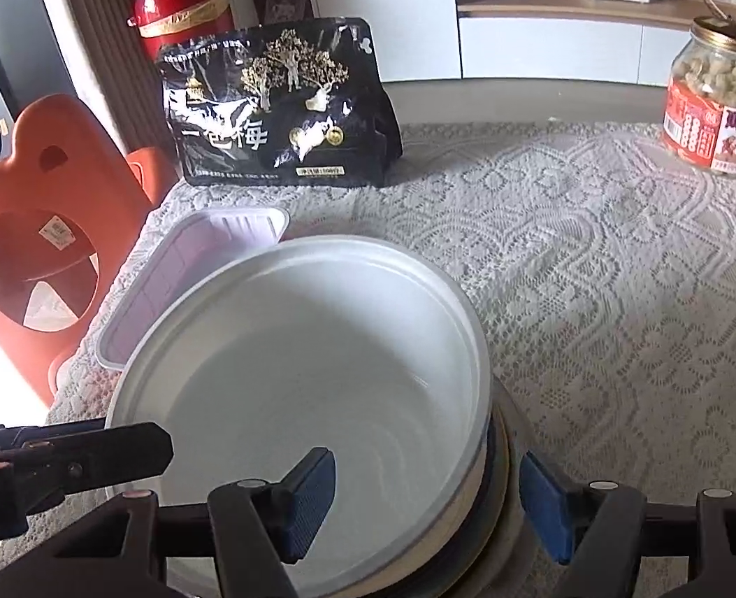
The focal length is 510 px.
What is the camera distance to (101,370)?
380 mm

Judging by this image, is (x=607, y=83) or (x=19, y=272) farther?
(x=607, y=83)

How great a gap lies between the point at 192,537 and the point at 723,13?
192.9 centimetres

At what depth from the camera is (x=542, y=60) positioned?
147.5 centimetres

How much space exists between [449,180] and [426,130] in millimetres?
101

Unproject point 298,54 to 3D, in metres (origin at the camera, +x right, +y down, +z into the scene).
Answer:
(-0.065, -0.214, 0.421)

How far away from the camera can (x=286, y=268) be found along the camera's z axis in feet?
0.67

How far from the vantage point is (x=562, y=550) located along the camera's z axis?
9.0 cm

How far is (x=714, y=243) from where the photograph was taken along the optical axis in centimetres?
35.9

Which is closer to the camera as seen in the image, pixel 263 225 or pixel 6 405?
pixel 263 225

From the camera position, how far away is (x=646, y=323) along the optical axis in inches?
12.60

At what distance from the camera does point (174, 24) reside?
1169mm

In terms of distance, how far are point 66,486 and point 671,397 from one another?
12.33 inches

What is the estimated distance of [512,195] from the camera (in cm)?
44.1

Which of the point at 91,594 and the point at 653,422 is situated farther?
the point at 653,422

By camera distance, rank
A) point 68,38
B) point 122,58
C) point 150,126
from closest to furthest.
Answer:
point 68,38 < point 122,58 < point 150,126

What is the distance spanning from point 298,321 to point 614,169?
37.9 centimetres

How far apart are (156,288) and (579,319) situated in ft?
1.09

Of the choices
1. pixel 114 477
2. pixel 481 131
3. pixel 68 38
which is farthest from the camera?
pixel 68 38

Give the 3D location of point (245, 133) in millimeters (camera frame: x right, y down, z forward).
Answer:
(-118, -158, 472)

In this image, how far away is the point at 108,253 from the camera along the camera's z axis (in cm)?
62.9

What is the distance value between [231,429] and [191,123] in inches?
15.70

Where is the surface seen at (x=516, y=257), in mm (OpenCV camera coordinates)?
(110, -32, 378)
